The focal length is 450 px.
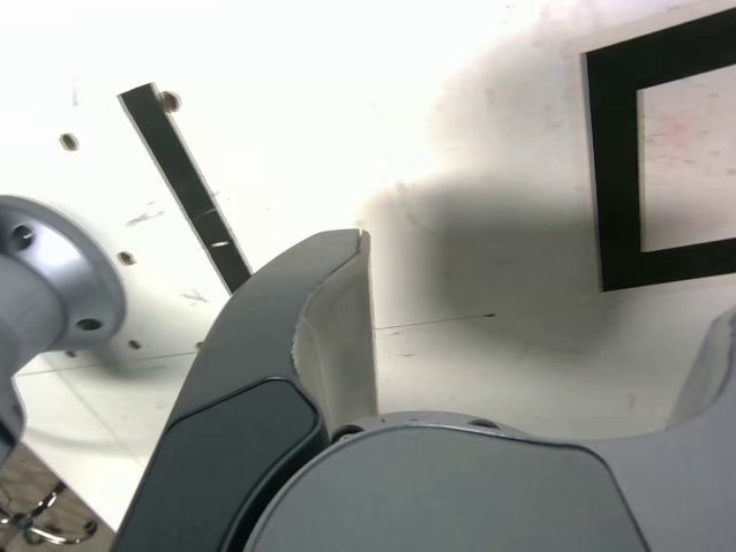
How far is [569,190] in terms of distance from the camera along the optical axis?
188mm

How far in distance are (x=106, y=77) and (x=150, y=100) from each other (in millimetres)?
21

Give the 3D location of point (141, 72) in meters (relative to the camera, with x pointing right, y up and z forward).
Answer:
(-0.099, 0.089, 0.194)

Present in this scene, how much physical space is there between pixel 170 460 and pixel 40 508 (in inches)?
109.16

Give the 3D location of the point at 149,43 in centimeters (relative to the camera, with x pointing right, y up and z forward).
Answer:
(-9.2, 9.8, 18.6)

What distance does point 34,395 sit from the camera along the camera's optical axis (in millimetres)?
347

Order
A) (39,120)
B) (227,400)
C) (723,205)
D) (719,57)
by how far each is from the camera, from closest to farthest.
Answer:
(227,400) → (719,57) → (723,205) → (39,120)

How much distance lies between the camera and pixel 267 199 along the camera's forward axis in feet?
0.711

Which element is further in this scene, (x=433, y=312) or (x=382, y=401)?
(x=382, y=401)

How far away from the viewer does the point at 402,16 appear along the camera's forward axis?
165 mm

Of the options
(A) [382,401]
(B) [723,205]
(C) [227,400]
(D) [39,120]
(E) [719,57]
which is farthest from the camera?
(A) [382,401]

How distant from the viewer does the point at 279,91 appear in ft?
0.616

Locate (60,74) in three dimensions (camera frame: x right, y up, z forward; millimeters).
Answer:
(-139, 91, 201)

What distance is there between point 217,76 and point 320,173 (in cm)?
5.9

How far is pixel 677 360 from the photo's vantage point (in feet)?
0.735

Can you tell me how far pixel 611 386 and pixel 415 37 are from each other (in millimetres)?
201

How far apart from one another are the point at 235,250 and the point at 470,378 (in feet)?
0.484

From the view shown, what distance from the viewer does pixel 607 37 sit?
0.516ft

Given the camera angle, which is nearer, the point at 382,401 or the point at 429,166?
the point at 429,166

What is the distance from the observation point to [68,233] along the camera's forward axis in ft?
0.793

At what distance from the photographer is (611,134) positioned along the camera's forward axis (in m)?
0.174

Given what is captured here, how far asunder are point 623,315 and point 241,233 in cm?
19.2

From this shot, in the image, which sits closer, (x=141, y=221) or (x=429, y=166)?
(x=429, y=166)
